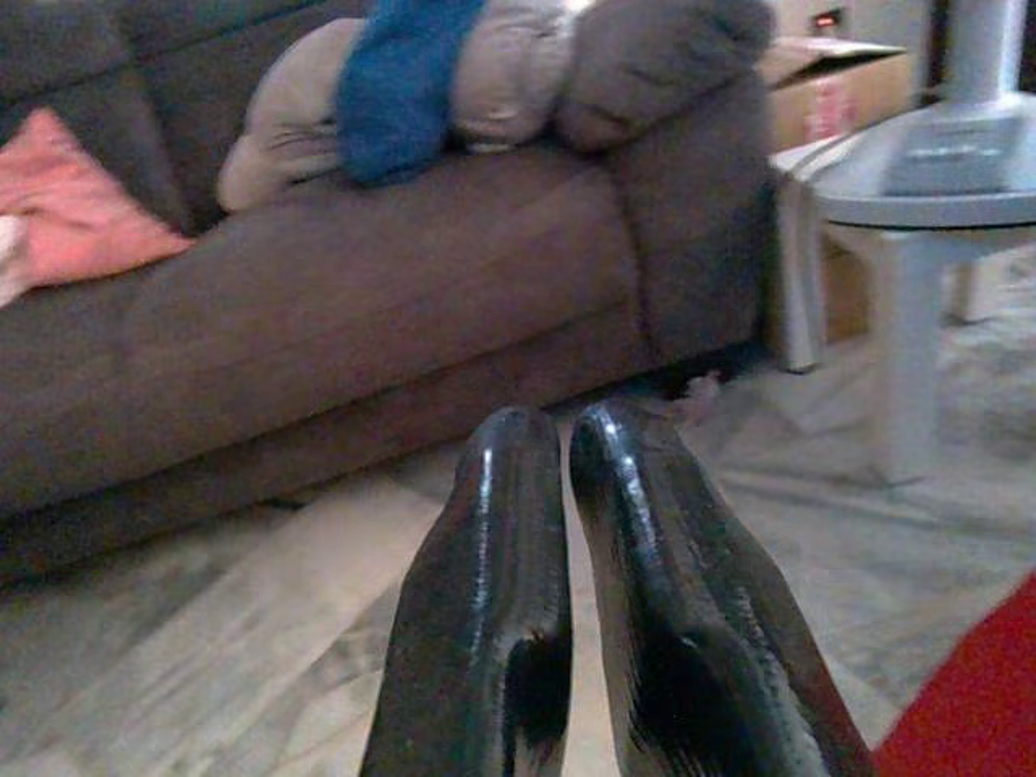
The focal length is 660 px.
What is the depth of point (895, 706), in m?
0.626
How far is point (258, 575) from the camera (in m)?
1.003
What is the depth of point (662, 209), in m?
0.879
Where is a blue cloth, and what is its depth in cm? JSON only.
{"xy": [405, 81], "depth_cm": 86.2}
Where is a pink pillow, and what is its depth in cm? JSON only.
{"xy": [75, 195], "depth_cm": 105.0}
